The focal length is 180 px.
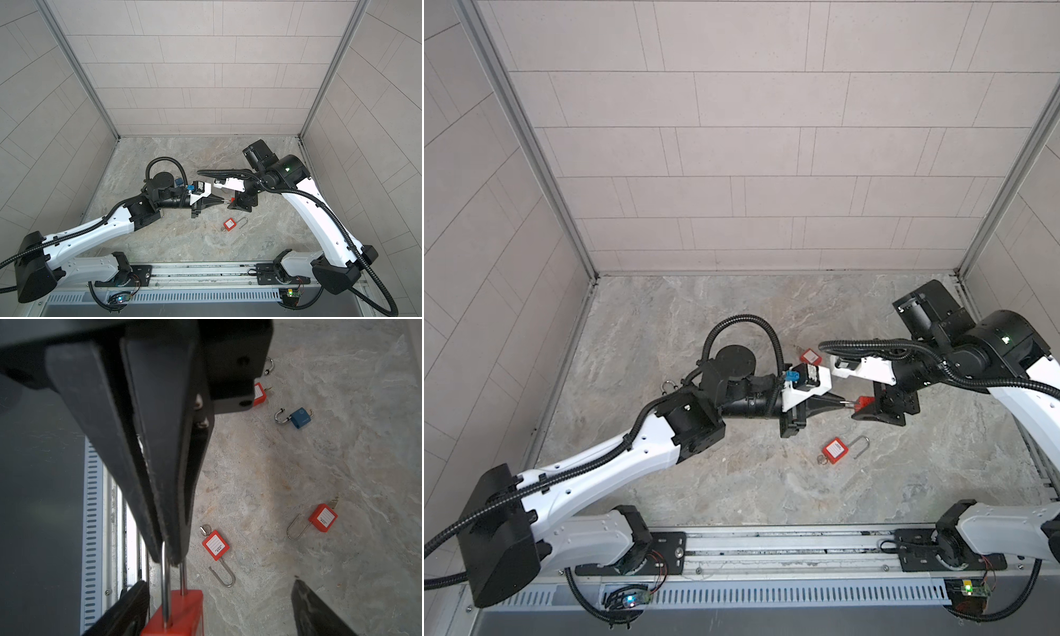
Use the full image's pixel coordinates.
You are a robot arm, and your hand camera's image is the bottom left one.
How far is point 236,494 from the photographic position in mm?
400

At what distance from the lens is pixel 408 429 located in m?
0.442

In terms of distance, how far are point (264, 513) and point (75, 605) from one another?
42.5 centimetres

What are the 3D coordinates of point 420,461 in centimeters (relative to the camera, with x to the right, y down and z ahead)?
(51.4, -3.6, 42.6)

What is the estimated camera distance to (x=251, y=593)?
0.357 m

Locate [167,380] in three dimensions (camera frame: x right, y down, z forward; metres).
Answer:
(-0.012, -0.026, 0.053)

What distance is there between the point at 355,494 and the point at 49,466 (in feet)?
2.279

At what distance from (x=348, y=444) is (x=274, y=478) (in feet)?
0.680

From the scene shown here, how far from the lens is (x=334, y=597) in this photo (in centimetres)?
35.8

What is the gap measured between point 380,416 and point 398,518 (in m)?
0.240

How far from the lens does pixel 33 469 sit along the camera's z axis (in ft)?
1.302

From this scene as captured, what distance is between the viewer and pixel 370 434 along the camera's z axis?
1.433ft

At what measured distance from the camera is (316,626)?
6.4 cm

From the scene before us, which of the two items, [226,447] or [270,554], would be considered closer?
[270,554]

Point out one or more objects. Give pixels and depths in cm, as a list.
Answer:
- key (205, 530): 38.2 cm
- blue padlock (301, 417): 42.6 cm

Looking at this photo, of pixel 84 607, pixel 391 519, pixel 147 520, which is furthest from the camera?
pixel 391 519

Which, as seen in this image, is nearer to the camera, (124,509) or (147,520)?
(147,520)

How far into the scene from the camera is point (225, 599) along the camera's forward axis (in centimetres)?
35.4
